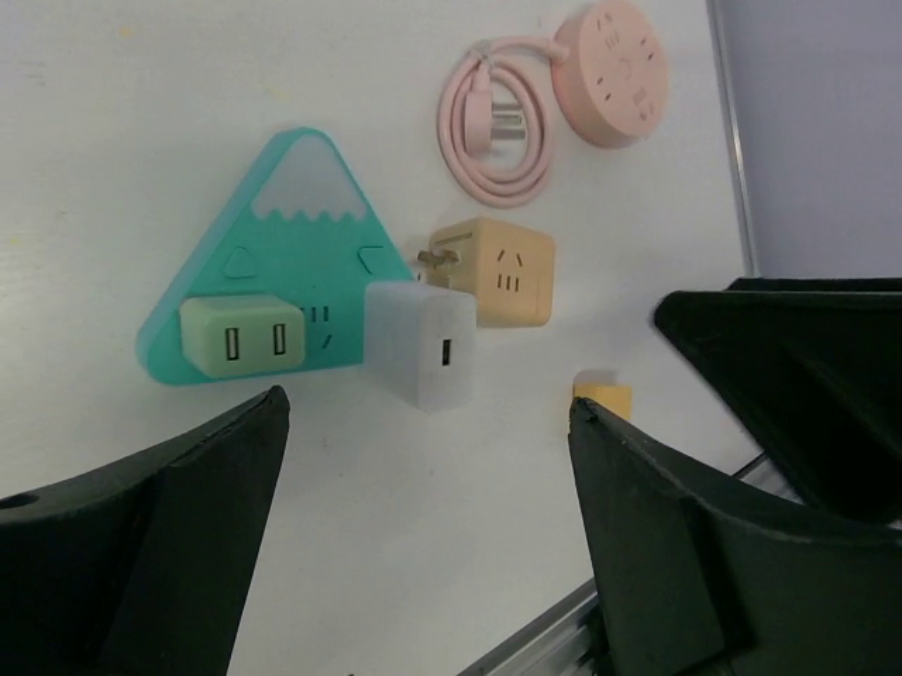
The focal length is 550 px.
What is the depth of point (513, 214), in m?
0.385
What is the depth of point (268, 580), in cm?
29.1
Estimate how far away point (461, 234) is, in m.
0.315
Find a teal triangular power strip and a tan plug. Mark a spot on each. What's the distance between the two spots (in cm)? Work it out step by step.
Teal triangular power strip: pixel (299, 235), depth ≈ 25.8 cm
Tan plug: pixel (499, 261), depth ≈ 30.5 cm
Offset across the image ≈ 9.8 cm
Depth offset = 30.5 - 25.8 = 4.7 cm
Distance = √(offset across the image² + depth offset²) = √(9.8² + 4.7²) = 10.9 cm
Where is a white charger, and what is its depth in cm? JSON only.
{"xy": [420, 327], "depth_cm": 24.2}
